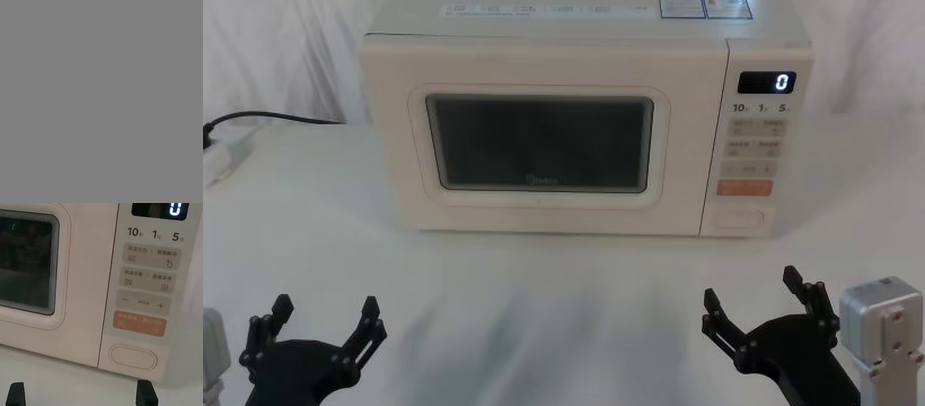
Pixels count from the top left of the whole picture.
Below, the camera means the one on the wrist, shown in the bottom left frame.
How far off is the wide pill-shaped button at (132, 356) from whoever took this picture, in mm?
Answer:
Depth: 340 mm.
